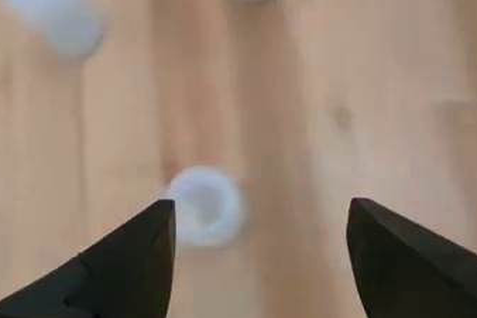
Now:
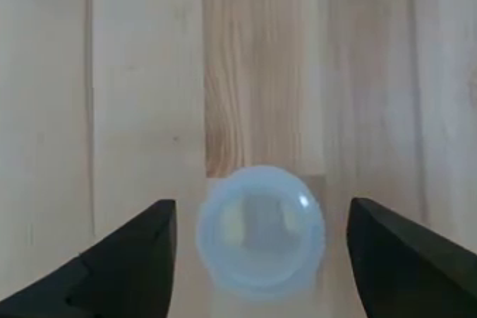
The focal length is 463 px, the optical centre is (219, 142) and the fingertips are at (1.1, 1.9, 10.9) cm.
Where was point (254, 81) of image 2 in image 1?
[191, 125]
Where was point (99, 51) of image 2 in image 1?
[88, 115]
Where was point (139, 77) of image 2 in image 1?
[114, 130]
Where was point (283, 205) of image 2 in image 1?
[218, 196]
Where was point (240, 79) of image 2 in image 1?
[182, 125]
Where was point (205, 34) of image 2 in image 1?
[157, 97]
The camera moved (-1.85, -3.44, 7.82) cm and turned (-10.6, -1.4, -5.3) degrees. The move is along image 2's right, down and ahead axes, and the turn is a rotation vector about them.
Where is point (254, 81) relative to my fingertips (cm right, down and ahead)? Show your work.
Match in image 1: (191, 125)
Lens distortion: small
Without the rotation = (191, 125) rotated by (10.6, 1.4, 5.3) degrees = (208, 36)
Parallax in x = 208 − 254 = -46 px
Pixels from centre = 208 − 219 = -11 px
Depth = (focal length × move right − pixels from centre × move ahead) / parallax = (463 × (-1.85) − (-11) × 7.82) / (-46) = (-856.55 − (-86.02)) / (-46) = -770.53 / (-46) = 16.8 cm
Right of the camera = (x − centre x) × depth / focal length = (254 − 219) × 16.8 / 463 = 1.3 cm
Down from the camera = (y − centre y) × depth / focal length = (81 − 142) × 16.8 / 463 = -2.2 cm
From the fingertips = (right, down, depth) − fingertips = (1.3, -2.2, 16.8) − (1.1, 1.9, 10.9) = (0.2, -4.1, 5.9) cm
Between the fingers? no
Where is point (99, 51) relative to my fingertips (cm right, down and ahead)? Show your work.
Match in image 1: (88, 115)
Lens distortion: small
Without the rotation = (88, 115) rotated by (10.6, 1.4, 5.3) degrees = (103, 16)
Parallax in y = 16 − 51 = -35 px
Pixels from centre = 16 − 142 = -126 px
Depth = (focal length × move down − pixels from centre × move ahead) / parallax = (463 × (-3.44) − (-126) × 7.82) / (-35) = (-1592.72 − (-985.32)) / (-35) = -607.4 / (-35) = 17.4 cm
Right of the camera = (x − centre x) × depth / focal length = (99 − 219) × 17.4 / 463 = -4.5 cm
Down from the camera = (y − centre y) × depth / focal length = (51 − 142) × 17.4 / 463 = -3.4 cm
From the fingertips = (right, down, depth) − fingertips = (-4.5, -3.4, 17.4) − (1.1, 1.9, 10.9) = (-5.6, -5.3, 6.5) cm
Between the fingers? no
